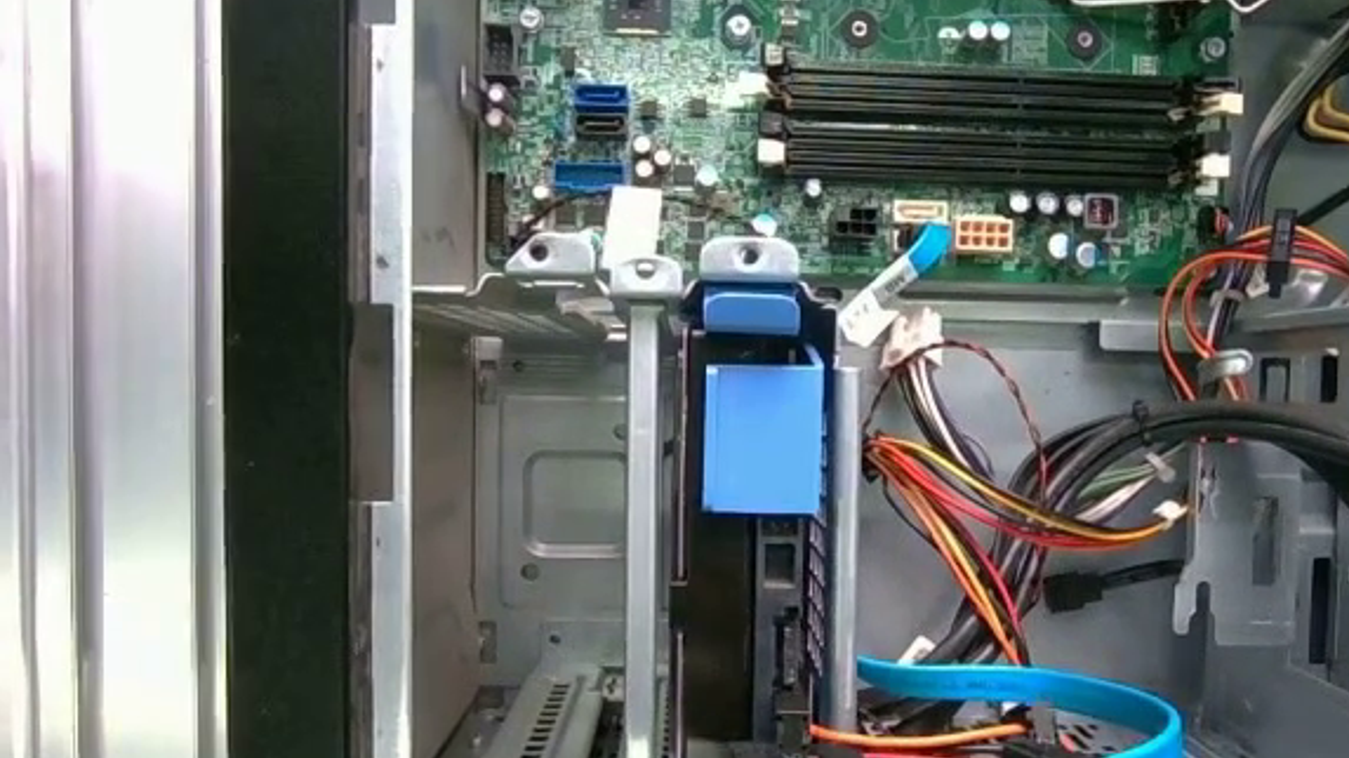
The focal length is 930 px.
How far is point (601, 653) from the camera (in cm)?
31.7
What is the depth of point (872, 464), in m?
0.289
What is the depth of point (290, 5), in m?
0.140
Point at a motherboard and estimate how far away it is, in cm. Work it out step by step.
Location: (829, 48)
Endpoints: (482, 57), (1226, 70)
Size in pixels = sqrt((1226 - 482)**2 + (70 - 57)**2) = 744 px
Physical size ~ 24.2 cm
Distance from the camera = focal length * physical size / size in pixels = 930 * 24.2 / 744 = 30.2 cm
